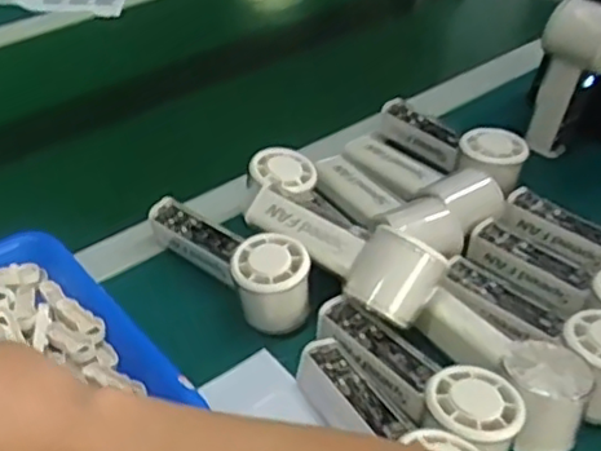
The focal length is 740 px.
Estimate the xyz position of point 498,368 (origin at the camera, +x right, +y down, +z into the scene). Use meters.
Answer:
(0.127, 0.095, 0.516)

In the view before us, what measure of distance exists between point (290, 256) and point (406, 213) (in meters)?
0.14

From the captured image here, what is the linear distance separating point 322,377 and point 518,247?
0.714 ft

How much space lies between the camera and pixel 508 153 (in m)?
0.70

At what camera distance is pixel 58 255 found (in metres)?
0.58

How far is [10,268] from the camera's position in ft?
1.82

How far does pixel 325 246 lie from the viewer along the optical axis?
0.57m

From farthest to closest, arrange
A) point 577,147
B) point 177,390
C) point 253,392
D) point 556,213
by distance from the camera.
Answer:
point 577,147 > point 556,213 > point 253,392 > point 177,390

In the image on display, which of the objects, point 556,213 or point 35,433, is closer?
point 35,433

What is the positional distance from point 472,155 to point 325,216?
0.625ft

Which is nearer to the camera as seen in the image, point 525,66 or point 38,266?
point 38,266

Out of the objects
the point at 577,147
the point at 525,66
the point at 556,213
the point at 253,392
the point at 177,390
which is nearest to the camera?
the point at 177,390

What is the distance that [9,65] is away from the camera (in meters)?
0.89

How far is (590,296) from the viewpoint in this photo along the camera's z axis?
585 millimetres

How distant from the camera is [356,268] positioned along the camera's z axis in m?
0.55

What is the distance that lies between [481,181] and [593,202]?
196 millimetres

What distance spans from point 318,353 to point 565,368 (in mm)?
159

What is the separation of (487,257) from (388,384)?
0.17m

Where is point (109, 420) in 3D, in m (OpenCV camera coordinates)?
(-0.095, 0.098, 0.357)

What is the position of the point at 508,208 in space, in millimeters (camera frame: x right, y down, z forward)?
(174, -14, 675)

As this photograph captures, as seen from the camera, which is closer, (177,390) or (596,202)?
(177,390)

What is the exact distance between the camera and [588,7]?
2.363 ft

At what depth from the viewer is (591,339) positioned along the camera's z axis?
527 mm
